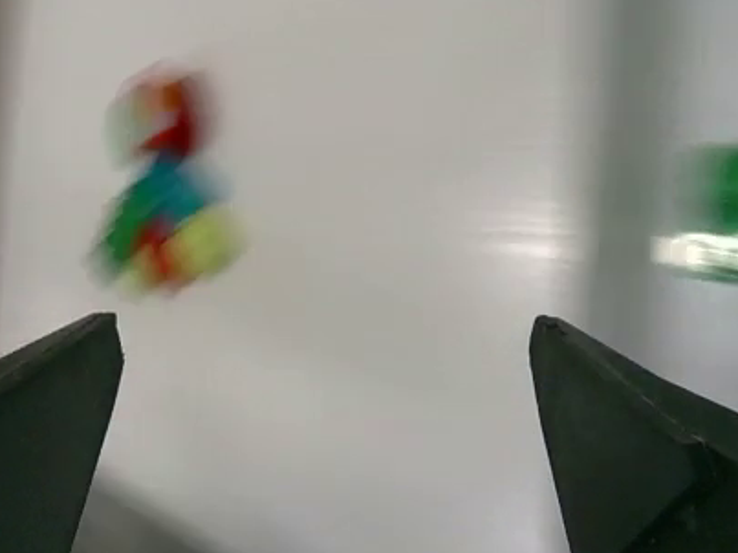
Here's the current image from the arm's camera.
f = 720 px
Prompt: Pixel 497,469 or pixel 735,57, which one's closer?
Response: pixel 735,57

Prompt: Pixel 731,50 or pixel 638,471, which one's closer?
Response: pixel 638,471

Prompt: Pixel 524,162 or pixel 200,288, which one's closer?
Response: pixel 524,162

